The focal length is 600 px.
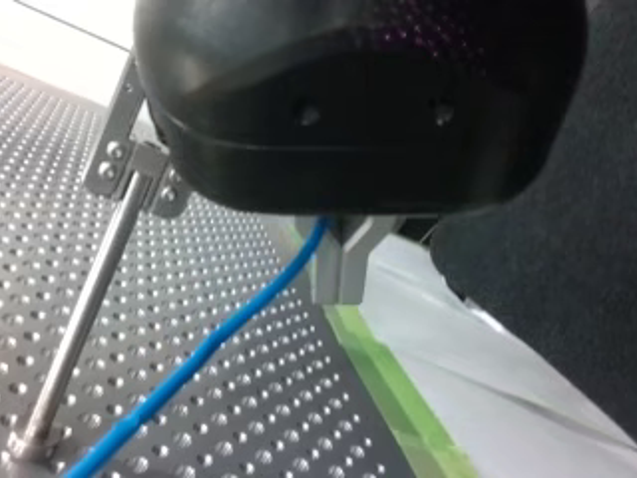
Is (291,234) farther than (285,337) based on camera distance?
Yes

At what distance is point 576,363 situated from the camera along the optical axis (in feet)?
2.318

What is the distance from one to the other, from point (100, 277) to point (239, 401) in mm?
136

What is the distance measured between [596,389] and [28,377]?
1.952 feet

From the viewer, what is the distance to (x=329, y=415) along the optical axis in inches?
13.27

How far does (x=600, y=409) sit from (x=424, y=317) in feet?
0.676

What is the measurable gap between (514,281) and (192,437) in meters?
0.636

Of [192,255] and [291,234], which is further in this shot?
[291,234]

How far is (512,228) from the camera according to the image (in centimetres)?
84.0

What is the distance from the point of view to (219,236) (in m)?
0.529

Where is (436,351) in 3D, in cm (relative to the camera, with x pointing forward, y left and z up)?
(53.0, -10.3, -9.8)

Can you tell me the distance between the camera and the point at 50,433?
219 mm

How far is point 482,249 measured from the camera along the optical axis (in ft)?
2.855

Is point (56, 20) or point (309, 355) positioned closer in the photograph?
point (309, 355)

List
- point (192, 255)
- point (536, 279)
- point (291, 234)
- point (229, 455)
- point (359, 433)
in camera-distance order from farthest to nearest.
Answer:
point (536, 279), point (291, 234), point (192, 255), point (359, 433), point (229, 455)

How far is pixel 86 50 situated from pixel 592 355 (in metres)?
1.010

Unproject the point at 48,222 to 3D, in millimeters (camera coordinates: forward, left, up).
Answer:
(394, 178, 11)

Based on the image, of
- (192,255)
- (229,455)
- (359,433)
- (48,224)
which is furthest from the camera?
(192,255)

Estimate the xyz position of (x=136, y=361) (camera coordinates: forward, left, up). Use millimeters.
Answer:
(297, 91, -61)

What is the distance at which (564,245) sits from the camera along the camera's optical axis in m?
0.774

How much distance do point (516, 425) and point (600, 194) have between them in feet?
1.318

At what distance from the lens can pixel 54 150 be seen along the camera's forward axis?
53.3 centimetres

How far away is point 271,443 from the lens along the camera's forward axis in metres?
0.291
